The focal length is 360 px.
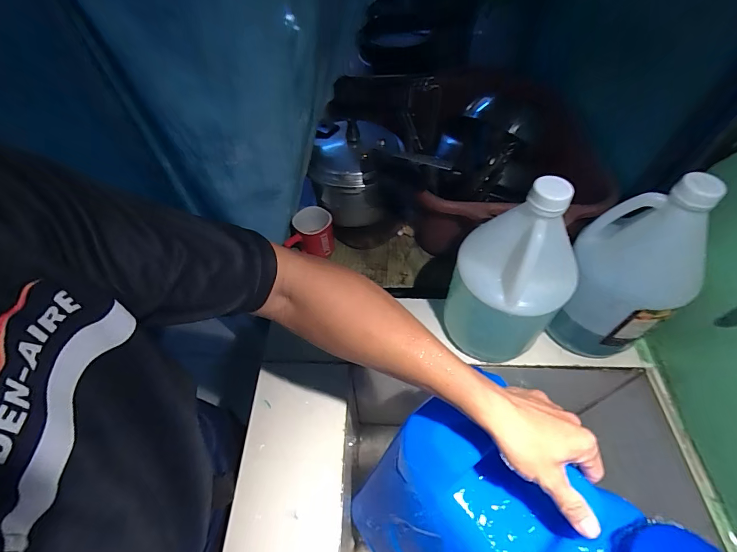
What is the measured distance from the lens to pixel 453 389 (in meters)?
0.316

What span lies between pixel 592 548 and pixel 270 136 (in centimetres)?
63.7

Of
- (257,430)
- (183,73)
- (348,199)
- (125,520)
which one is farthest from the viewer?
(348,199)

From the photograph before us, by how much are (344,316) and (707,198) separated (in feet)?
1.302

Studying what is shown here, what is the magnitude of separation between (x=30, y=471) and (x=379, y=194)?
1.978 feet

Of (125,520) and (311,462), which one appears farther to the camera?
(311,462)

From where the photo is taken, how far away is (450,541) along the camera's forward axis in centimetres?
37.4

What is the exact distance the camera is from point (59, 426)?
0.657 ft

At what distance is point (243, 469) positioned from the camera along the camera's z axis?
500mm

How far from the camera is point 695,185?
384 millimetres

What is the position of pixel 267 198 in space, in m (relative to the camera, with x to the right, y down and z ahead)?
(-0.176, -0.136, 0.635)

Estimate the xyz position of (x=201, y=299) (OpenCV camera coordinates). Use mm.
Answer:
(-119, 17, 260)

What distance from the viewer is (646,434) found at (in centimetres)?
69.7

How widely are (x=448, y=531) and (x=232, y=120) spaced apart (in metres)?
0.594

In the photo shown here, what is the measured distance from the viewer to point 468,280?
474 millimetres

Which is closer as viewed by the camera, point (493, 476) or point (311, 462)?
point (493, 476)

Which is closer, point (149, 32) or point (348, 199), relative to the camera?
point (149, 32)

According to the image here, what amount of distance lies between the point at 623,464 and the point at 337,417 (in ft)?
2.017

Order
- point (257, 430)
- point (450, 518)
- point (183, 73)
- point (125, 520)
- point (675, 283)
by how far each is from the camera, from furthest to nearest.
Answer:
1. point (257, 430)
2. point (183, 73)
3. point (675, 283)
4. point (450, 518)
5. point (125, 520)

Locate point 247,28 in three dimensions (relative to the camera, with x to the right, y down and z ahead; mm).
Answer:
(-149, -306, 446)

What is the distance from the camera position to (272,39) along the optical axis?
1.495ft

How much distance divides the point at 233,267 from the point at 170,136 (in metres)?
0.393

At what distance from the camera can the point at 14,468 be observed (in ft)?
0.576
